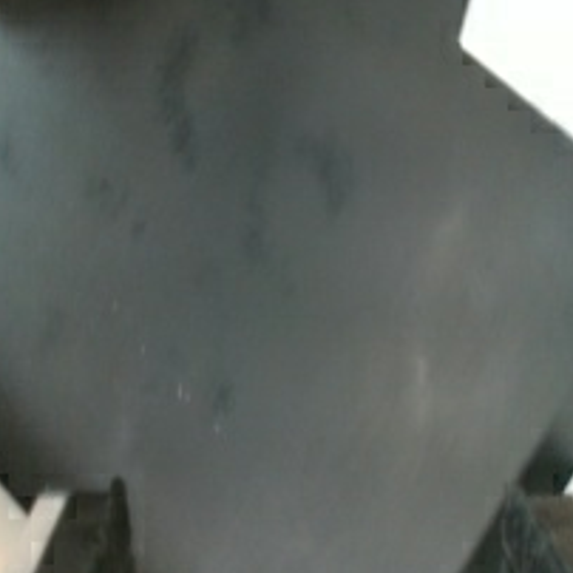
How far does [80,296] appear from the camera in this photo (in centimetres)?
15.3

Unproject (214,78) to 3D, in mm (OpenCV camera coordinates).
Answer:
(-24, -39, 149)

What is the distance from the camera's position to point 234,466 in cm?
16.8

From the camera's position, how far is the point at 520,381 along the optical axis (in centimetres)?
18.0

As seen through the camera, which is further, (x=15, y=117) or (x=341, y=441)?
(x=341, y=441)

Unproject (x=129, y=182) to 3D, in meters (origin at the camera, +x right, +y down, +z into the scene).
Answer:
(-0.053, -0.019, 0.150)

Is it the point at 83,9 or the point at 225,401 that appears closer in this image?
the point at 83,9

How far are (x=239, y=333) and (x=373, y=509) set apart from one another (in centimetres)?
6.8

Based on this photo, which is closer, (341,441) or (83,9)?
(83,9)

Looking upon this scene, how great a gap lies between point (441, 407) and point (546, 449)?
4.9 cm

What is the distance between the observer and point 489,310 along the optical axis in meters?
0.174

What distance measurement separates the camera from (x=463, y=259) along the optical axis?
6.69 inches

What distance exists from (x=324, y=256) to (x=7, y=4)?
0.112 meters

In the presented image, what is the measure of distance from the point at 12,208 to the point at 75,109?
0.028m

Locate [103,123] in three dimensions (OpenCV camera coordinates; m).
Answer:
(-0.060, -0.030, 0.147)

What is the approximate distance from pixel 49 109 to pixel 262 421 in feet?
0.305

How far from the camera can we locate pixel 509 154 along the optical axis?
6.57 inches

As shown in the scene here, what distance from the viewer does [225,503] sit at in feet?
0.557

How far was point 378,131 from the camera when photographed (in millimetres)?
159

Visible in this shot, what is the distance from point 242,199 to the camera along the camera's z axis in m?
0.156

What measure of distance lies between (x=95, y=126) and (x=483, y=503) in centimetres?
16.9
